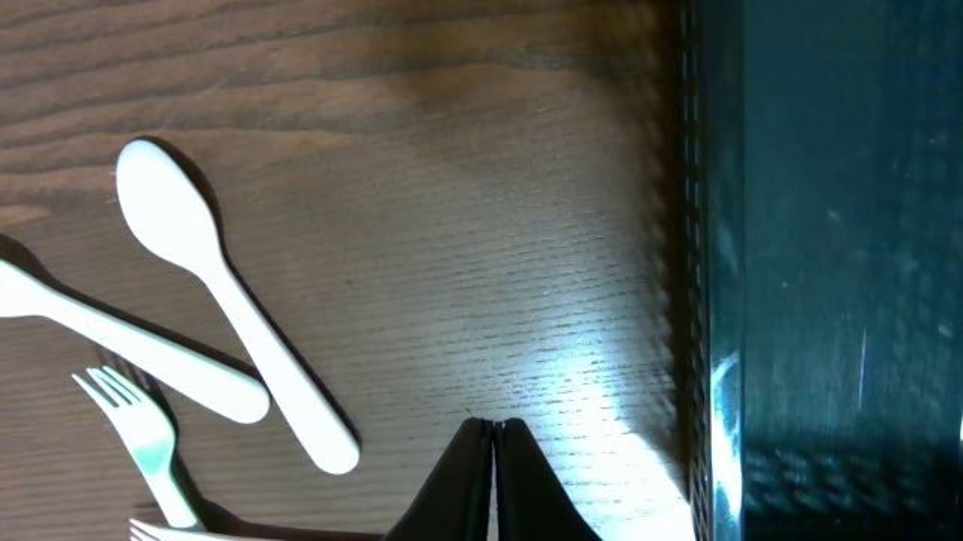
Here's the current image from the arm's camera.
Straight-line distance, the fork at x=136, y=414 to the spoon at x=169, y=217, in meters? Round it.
0.10
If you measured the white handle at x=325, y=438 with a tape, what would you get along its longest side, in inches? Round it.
4
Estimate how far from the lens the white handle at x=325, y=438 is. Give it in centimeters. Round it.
22
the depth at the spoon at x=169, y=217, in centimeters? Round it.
19
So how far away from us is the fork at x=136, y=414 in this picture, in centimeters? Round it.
22
